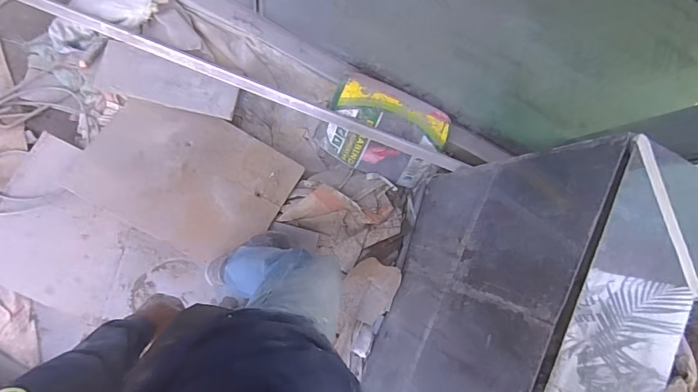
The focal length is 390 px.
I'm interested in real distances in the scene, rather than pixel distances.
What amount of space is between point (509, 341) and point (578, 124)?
1104 millimetres

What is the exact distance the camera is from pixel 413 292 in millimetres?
1224

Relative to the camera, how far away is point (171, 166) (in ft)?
4.25

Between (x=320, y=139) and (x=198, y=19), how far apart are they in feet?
1.90

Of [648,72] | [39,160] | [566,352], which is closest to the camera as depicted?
[566,352]

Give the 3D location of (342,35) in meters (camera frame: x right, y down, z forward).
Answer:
(-0.022, -0.520, 1.267)

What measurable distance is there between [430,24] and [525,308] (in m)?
0.87

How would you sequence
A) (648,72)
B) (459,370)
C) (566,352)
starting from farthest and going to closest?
1. (648,72)
2. (459,370)
3. (566,352)

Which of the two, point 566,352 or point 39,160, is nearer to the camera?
point 566,352

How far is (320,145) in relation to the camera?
1454 millimetres

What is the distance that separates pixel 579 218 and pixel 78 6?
1578mm

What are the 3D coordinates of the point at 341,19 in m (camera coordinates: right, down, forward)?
(-0.024, -0.548, 1.216)

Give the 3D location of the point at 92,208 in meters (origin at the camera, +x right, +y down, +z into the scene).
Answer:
(-0.812, 0.038, 1.241)

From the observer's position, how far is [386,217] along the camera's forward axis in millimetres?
1440

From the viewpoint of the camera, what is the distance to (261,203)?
51.43 inches

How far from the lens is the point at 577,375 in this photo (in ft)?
2.12

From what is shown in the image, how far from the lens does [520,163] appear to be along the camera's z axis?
39.64 inches

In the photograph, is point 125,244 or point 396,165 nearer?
point 125,244

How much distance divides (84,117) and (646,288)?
2.16 metres

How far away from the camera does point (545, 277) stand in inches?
29.42

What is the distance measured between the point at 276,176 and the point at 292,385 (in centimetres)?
98.3

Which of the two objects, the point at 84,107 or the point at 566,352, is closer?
the point at 566,352

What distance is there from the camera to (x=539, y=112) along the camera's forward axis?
5.114 ft
